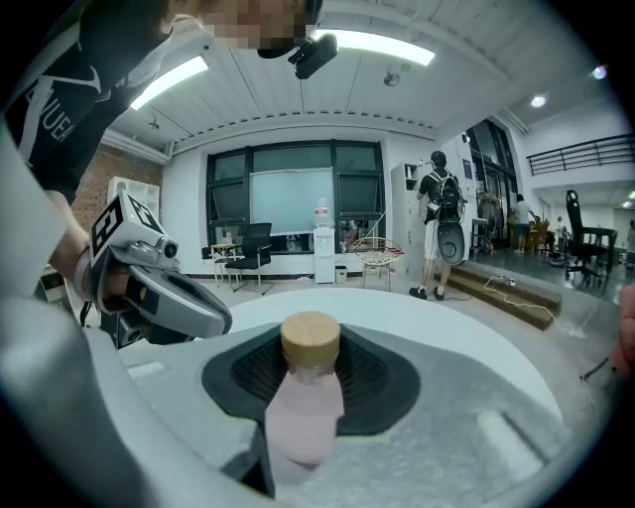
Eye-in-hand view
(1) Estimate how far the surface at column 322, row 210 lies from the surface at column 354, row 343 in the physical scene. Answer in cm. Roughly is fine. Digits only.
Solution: 226
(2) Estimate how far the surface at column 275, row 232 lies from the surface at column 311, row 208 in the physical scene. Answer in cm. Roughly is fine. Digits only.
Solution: 84
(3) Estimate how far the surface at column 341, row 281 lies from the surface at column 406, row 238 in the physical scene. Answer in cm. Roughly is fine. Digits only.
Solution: 119
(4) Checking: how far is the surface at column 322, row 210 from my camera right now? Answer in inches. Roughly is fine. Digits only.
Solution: 88
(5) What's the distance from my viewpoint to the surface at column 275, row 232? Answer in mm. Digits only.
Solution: 2919
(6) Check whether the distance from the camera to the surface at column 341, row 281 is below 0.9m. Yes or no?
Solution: no
